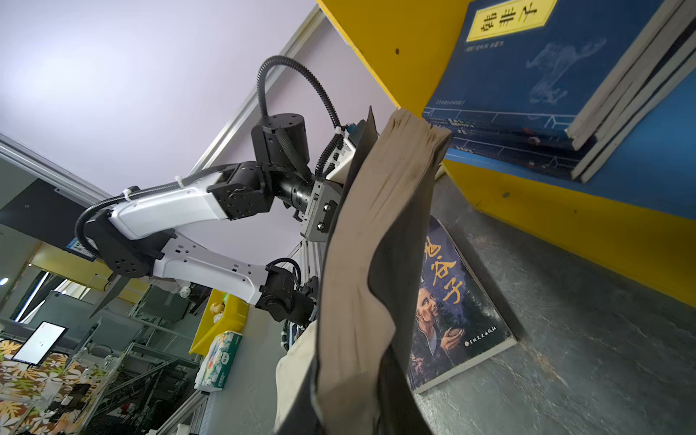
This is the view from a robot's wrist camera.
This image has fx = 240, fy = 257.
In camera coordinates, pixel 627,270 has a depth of 24.3 centimetres.
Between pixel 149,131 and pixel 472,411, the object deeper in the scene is pixel 149,131.
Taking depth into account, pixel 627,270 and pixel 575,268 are 4.3 centimetres apart.
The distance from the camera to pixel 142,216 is 37.3 centimetres.
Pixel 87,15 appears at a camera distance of 52.1 centimetres.
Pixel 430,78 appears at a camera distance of 31.5 centimetres.
